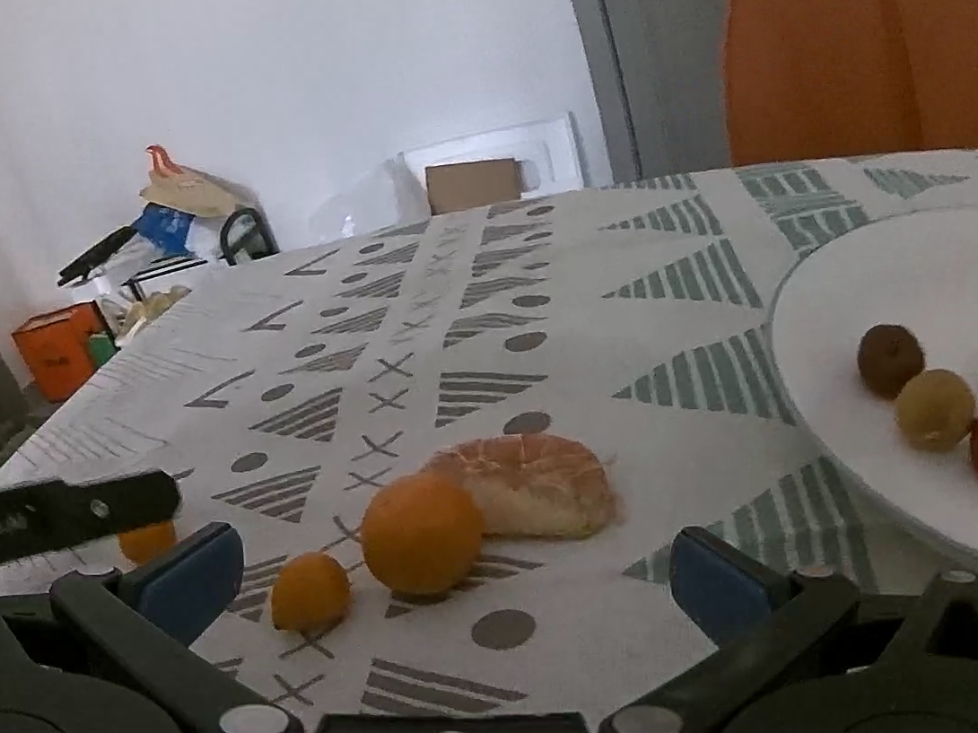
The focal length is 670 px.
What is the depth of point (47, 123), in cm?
188.0
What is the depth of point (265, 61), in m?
1.659
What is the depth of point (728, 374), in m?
0.247
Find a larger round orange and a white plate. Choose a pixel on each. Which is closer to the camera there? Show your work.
Larger round orange: at (421, 531), depth ≈ 19.6 cm
White plate: at (954, 276), depth ≈ 22.1 cm
Compare the depths: 19.6 < 22.1
Answer: larger round orange
